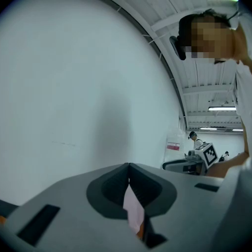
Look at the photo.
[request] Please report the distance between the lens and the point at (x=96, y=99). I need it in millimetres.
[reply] 363 mm
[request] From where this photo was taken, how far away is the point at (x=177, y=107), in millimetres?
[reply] 1844 mm
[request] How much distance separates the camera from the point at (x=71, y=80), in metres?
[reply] 0.270 m
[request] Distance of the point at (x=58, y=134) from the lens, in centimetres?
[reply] 24.7 cm
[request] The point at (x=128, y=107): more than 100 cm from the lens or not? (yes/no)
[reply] no
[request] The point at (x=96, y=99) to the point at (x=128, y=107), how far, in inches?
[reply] 9.2 in
